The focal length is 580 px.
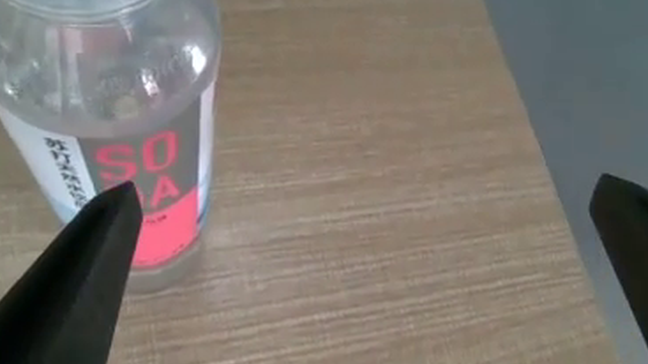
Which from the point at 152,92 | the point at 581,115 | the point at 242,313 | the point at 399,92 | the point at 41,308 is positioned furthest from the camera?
the point at 581,115

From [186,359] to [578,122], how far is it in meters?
1.344

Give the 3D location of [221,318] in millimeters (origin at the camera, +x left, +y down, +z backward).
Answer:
(48, 64, -263)

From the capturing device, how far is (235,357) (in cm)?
25.6

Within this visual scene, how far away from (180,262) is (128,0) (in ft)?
0.483

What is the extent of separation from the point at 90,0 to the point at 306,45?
0.246 meters

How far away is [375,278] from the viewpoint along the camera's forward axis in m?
0.288

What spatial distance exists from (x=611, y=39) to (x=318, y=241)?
1518 millimetres

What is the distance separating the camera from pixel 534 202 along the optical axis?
12.94 inches

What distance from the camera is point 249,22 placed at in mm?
342

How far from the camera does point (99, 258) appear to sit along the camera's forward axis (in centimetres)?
9.5

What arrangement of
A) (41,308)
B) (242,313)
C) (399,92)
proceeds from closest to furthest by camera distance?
1. (41,308)
2. (242,313)
3. (399,92)

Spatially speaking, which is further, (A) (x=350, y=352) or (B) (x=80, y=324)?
(A) (x=350, y=352)

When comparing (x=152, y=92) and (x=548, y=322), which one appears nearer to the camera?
(x=152, y=92)

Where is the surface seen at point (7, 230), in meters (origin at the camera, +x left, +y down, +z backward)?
(0.145, 0.022, -0.261)

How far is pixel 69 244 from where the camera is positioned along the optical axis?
0.312 ft

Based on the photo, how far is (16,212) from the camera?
10.42 inches

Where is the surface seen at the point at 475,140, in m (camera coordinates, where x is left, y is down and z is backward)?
(-0.089, -0.024, -0.340)

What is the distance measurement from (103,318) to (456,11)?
33.8 cm

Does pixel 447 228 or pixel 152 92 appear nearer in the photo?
pixel 152 92

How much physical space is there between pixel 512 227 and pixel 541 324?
55mm

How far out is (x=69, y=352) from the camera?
0.268ft

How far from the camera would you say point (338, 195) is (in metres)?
0.305
